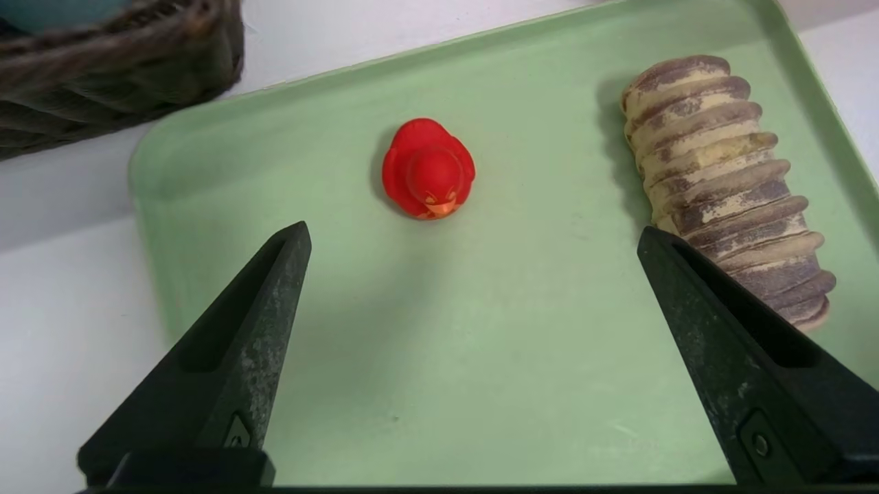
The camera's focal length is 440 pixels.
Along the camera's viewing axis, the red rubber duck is 199 mm out.
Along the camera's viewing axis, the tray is 222 mm out.
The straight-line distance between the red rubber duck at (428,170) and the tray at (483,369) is 102 mm.
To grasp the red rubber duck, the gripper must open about 46 mm.
